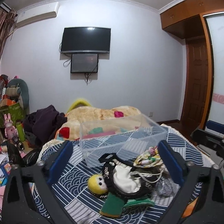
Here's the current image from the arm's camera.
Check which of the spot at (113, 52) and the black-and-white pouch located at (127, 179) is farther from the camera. The spot at (113, 52).
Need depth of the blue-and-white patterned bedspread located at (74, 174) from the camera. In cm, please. 24.0 cm.
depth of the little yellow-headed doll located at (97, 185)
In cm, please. 17.9 cm.
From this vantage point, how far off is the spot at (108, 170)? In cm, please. 20.0 cm.
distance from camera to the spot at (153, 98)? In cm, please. 188.2 cm.
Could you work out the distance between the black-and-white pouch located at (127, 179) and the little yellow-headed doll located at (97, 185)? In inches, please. 2.6 in.
